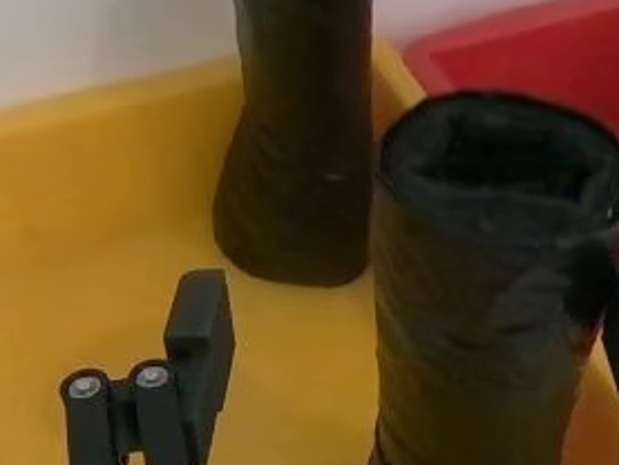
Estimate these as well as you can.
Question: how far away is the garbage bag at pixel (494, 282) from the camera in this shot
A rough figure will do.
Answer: It's roughly 15 cm from the lens.

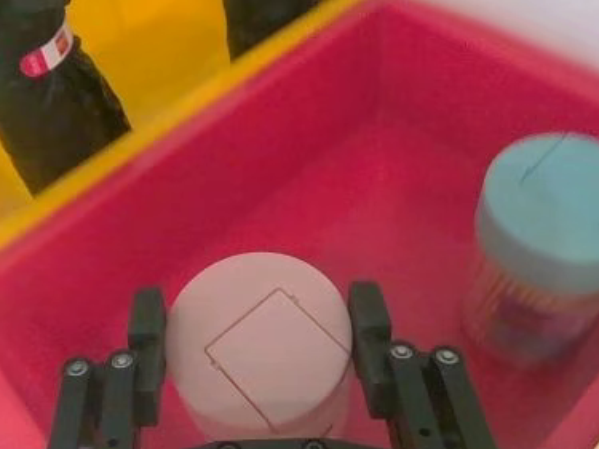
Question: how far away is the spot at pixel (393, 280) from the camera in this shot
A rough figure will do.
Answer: It's roughly 28 cm from the lens.

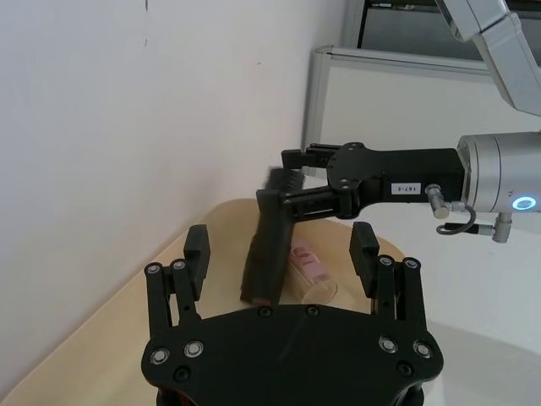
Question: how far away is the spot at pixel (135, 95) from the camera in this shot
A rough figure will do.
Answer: It's roughly 27 cm from the lens.

